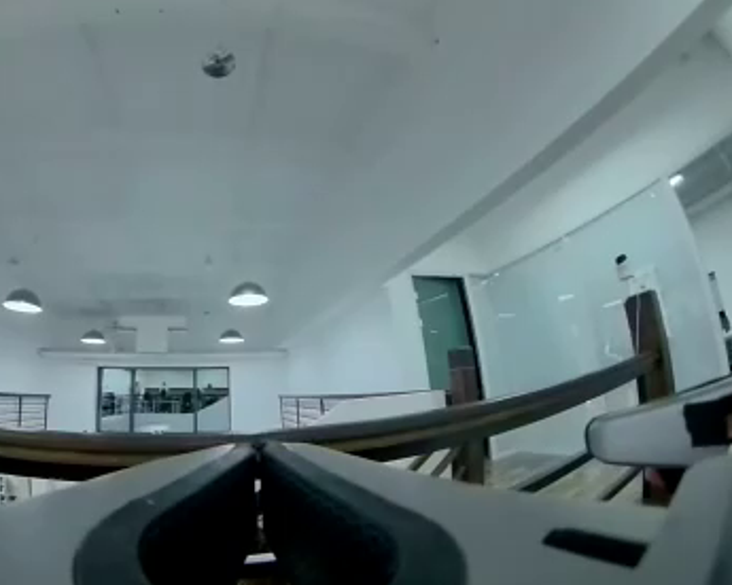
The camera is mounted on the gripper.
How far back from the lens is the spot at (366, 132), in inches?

116.6 in

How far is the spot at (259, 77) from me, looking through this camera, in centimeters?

213.5 cm

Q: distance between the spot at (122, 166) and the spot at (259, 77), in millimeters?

1623 mm

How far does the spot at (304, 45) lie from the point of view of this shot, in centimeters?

200.3 cm

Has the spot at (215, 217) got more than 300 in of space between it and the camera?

No

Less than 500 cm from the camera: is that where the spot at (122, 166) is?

Yes

